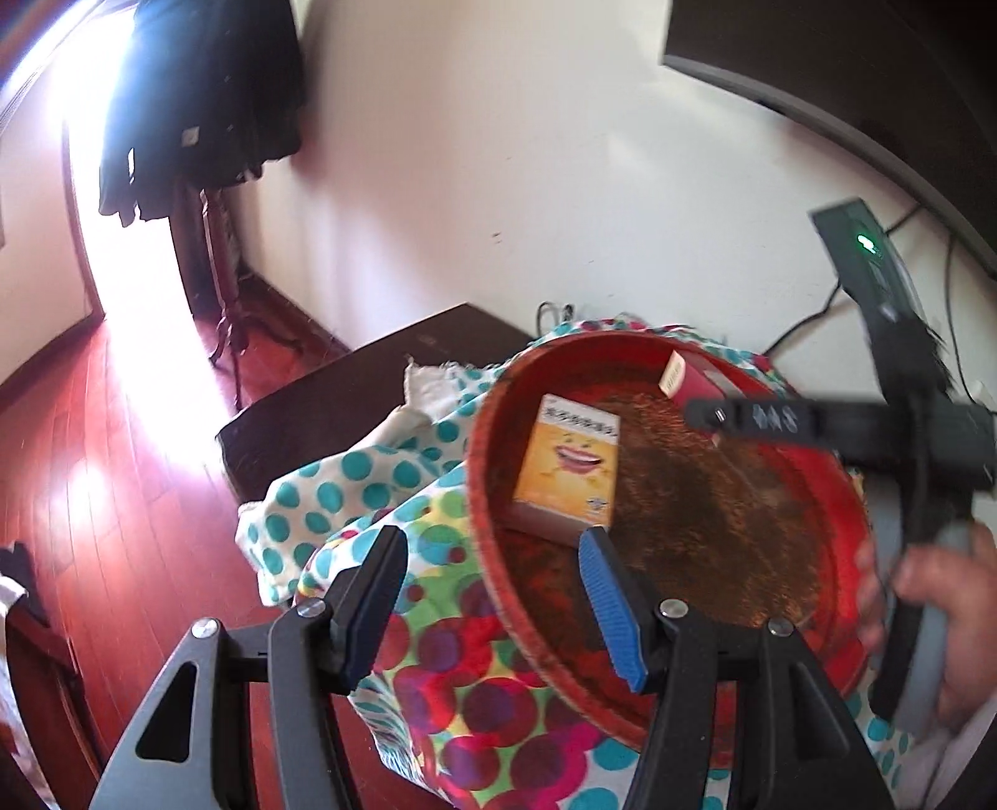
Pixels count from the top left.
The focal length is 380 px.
1. Tell me if the yellow box would slide into a 4.9 in opening without touching the sides.
Yes
2. Distance of the worn red round tray from the lens? I need it in inches. No need to be exact.
9 in
